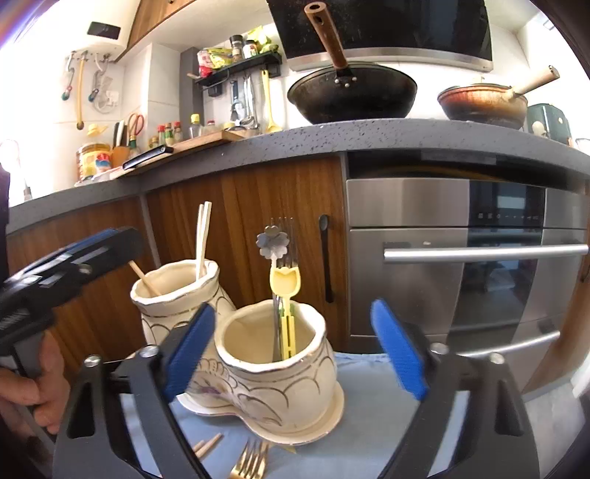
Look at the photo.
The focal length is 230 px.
<question>How far off is pixel <288, 411> from whoever took this picture?</question>
<answer>12.2 cm</answer>
<question>In this picture, how far from the camera is pixel <163, 234>?</question>
<answer>48.4 cm</answer>
<question>How far back from pixel <465, 199> is pixel <146, 248> along the optical axis?</question>
<answer>21.1 cm</answer>
<question>Looking at this photo, what's the depth of pixel <418, 132>?</question>
<answer>24.6 cm</answer>
<question>dist pixel <163, 234> to pixel <465, 199>?</question>
<answer>61.8 cm</answer>
<question>Say the depth of pixel <177, 79>.</question>
<answer>81.9 cm</answer>
<question>how far apart pixel <452, 230> and pixel <177, 79></question>
<answer>129.6 cm</answer>
<question>In this picture, how far from the camera is pixel <452, 230>?</question>
<answer>29.4 cm</answer>
